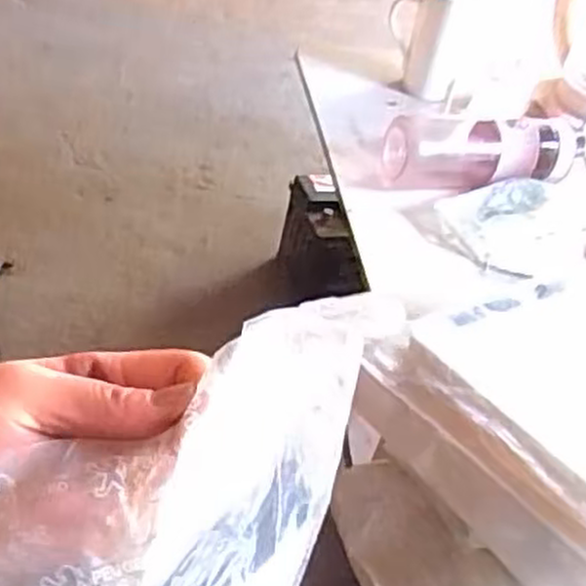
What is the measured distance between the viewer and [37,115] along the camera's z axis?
202.2 cm

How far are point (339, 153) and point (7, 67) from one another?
1421 millimetres

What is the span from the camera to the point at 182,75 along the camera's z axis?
2.201 m

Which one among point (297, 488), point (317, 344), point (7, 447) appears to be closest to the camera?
point (7, 447)

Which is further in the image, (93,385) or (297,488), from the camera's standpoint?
(297,488)

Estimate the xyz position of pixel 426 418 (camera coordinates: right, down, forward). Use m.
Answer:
(0.086, 0.083, 0.513)

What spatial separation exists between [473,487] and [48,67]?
1.965 meters

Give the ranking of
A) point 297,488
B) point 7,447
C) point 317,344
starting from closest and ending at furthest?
point 7,447 < point 317,344 < point 297,488

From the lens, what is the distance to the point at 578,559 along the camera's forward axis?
1.409 ft

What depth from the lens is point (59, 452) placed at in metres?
0.250

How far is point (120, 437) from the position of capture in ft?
0.839

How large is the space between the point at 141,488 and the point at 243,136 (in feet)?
6.189

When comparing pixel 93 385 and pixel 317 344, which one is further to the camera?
pixel 317 344

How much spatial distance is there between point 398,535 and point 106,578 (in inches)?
14.08

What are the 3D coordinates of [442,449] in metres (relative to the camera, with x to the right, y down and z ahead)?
(0.093, 0.100, 0.495)

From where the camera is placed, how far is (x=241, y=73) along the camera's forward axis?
2234 millimetres

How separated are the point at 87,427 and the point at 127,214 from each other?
154.2cm

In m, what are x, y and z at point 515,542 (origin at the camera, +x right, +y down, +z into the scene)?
(0.128, 0.146, 0.454)

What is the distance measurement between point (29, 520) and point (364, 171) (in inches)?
30.72

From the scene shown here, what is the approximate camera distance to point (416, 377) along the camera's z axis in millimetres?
534

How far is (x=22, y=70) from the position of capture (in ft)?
6.882

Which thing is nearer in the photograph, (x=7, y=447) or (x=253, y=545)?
(x=7, y=447)

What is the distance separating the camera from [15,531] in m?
0.235
